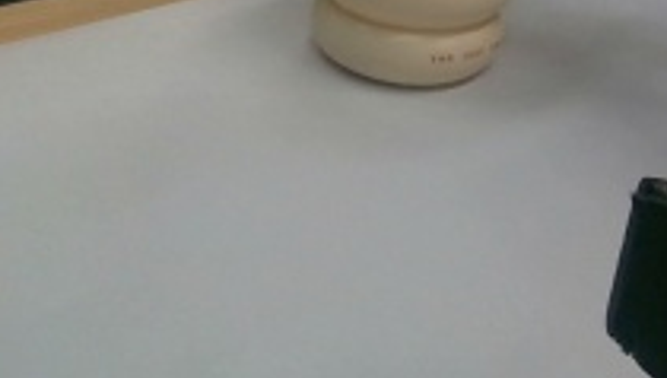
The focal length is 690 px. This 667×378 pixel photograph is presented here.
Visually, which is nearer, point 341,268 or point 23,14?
point 341,268

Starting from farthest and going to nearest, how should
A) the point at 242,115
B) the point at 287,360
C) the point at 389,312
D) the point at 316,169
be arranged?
the point at 242,115
the point at 316,169
the point at 389,312
the point at 287,360

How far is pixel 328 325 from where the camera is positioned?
0.788 ft

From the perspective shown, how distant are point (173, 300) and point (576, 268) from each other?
0.497 ft

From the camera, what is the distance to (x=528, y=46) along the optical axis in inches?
16.69

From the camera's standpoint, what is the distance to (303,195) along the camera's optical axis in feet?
0.965

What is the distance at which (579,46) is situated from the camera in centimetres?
43.2

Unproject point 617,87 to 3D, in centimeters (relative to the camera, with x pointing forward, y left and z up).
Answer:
(39.4, -14.7, 5.4)

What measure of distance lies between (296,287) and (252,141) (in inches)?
3.68

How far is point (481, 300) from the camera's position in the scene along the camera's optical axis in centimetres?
25.9

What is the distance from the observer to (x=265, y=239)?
26.9 cm

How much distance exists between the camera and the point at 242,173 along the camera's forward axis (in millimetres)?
301

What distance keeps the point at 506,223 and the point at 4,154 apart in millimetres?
218

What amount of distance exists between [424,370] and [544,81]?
0.709 ft

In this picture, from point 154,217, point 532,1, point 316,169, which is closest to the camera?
point 154,217

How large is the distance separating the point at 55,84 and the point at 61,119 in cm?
3.4

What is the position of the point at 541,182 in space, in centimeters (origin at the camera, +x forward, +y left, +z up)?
(32.0, -8.8, 0.3)

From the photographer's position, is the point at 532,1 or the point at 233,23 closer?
the point at 233,23

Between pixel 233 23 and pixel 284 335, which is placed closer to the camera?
pixel 284 335

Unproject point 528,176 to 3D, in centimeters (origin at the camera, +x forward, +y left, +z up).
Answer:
(32.2, -8.4, 0.6)

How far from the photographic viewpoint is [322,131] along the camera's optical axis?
1.093 feet

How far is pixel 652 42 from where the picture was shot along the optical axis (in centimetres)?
44.2

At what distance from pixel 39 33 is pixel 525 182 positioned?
305mm
